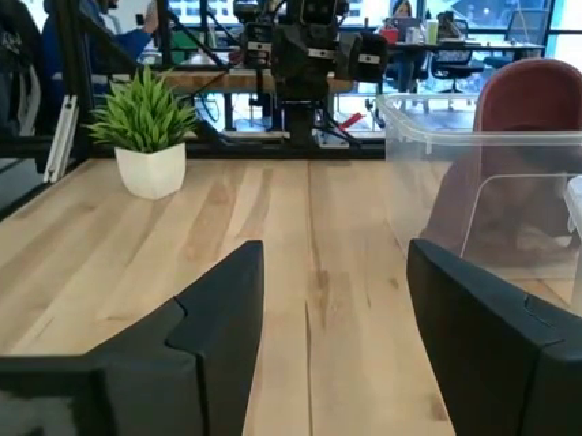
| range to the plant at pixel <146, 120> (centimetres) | 55 |
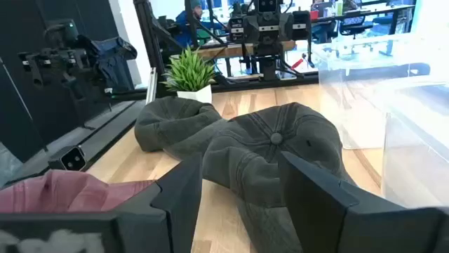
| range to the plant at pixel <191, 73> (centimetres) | 56 |
